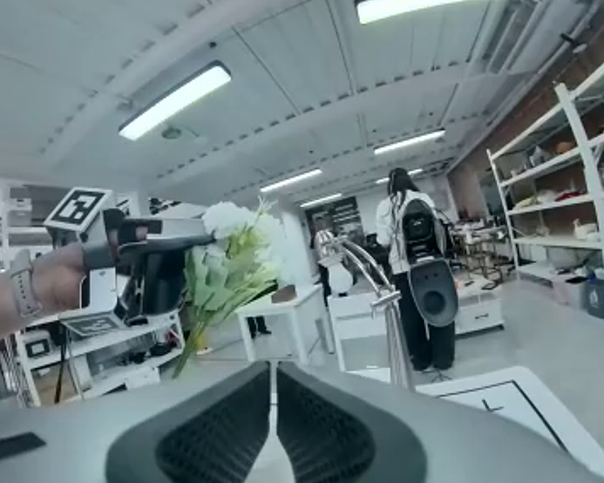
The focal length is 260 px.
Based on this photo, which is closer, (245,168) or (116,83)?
(116,83)

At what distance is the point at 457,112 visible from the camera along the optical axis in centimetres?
400.6

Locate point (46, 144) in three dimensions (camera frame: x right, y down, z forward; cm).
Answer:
(-287.7, -114.6, 200.8)

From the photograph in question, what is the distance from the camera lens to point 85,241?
0.21 meters

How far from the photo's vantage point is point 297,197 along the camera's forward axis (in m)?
5.20

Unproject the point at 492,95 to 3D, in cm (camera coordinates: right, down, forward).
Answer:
(317.1, -236.9, 344.5)

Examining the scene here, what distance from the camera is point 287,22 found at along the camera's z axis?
172.3 centimetres

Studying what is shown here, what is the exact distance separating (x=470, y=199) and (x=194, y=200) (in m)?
5.94

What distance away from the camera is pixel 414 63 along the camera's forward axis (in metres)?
2.59

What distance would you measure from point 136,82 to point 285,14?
131.0 centimetres

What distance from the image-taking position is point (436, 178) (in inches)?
198.06

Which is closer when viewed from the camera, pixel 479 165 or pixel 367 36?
pixel 367 36

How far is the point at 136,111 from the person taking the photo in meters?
2.17

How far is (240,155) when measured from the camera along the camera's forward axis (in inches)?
152.73

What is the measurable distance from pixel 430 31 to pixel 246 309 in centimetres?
321.0

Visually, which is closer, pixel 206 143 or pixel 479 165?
pixel 206 143

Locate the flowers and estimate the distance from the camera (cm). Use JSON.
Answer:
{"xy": [228, 263], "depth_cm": 26.0}

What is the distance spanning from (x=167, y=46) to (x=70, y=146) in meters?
1.59
